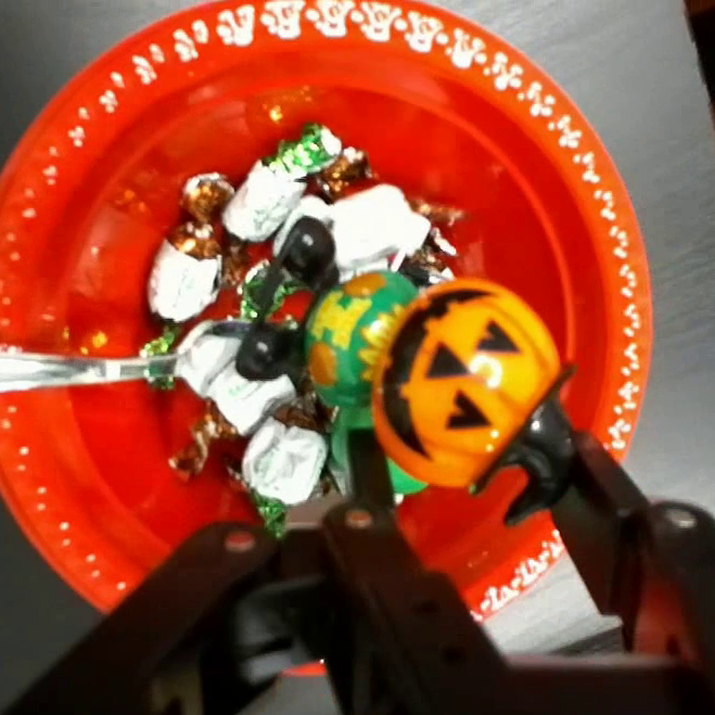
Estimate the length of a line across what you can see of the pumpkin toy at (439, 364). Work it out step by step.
Real span ≈ 3.0 cm
Edges: (396, 328), (519, 433)
Span in the image = √((519 - 396)² + (433 - 328)²) = 162 px
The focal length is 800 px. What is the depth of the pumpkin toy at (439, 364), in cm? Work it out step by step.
Distance from the camera = focal length · real span / span in the image = 800 · 3.0 / 162 = 14.8 cm
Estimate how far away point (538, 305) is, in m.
0.226
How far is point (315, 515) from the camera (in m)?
0.150
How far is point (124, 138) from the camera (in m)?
0.189
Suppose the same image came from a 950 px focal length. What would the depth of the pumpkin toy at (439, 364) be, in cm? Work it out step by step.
Distance from the camera = focal length · real span / span in the image = 950 · 3.0 / 162 = 17.6 cm
